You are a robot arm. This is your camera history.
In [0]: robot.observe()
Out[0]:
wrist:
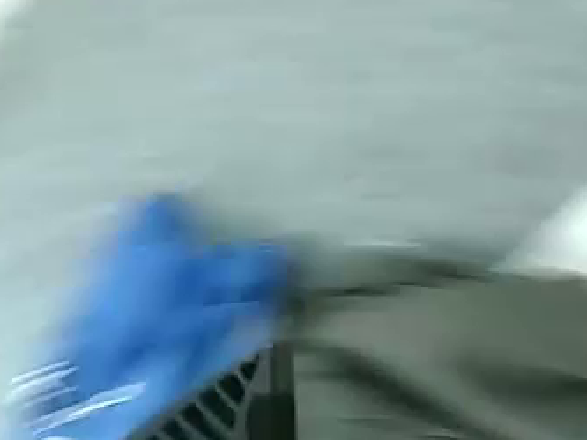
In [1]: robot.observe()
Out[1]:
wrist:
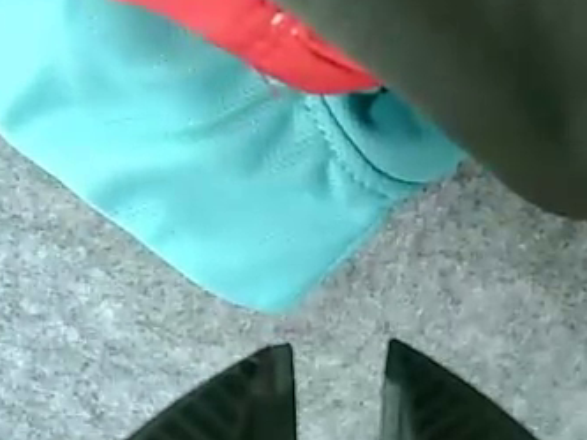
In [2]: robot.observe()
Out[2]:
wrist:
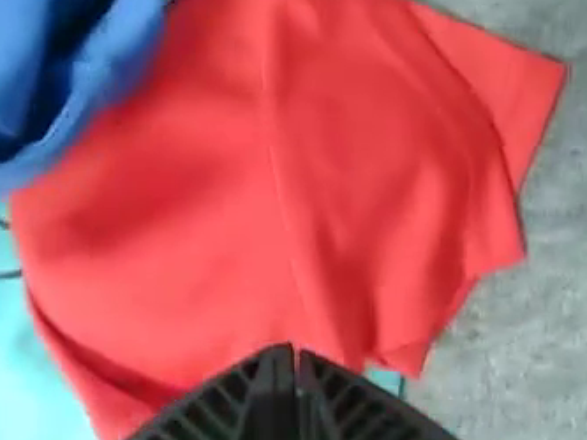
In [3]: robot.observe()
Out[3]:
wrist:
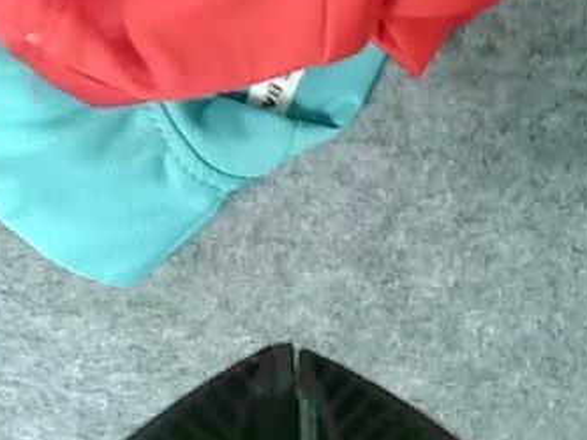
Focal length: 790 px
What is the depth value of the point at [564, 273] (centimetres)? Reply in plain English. The point at [564, 273] sits 20.5 cm from the camera.
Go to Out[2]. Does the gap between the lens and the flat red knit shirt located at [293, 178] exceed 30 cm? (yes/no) No.
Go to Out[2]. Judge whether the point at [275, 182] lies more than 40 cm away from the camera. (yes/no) No.
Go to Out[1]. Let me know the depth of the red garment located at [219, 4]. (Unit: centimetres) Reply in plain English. Along the camera's viewing axis, the red garment located at [219, 4] is 10.8 cm out.
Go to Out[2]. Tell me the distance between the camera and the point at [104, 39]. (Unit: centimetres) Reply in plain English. The scene depth at the point at [104, 39] is 19.9 cm.
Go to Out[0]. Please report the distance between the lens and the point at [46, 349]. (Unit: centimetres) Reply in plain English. The photo places the point at [46, 349] at a depth of 43.8 cm.
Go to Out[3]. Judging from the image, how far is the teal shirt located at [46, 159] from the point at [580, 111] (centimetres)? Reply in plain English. Going straight from the teal shirt located at [46, 159] to the point at [580, 111] covers 12.8 cm.
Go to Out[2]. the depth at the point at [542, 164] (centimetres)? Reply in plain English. From where the picture was taken, the point at [542, 164] is about 25.6 cm away.
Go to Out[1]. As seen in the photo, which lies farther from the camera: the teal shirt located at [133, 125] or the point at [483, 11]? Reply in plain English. Of the pair the teal shirt located at [133, 125] and the point at [483, 11], the one farther out is the teal shirt located at [133, 125].
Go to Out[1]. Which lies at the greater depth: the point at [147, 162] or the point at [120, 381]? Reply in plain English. Comparing how far the point at [147, 162] and the point at [120, 381] are from the camera, the farther is the point at [120, 381].
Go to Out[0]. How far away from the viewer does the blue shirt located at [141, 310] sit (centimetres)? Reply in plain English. The blue shirt located at [141, 310] has a depth from the camera of 32.8 cm.
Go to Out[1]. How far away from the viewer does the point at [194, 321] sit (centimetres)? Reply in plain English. The z-distance from the camera to the point at [194, 321] is 20.2 cm.
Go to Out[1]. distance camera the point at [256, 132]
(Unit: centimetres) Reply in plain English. The point at [256, 132] sits 15.6 cm from the camera.
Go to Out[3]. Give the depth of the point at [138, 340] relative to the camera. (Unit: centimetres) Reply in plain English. The camera is separated from the point at [138, 340] by 22.3 cm.
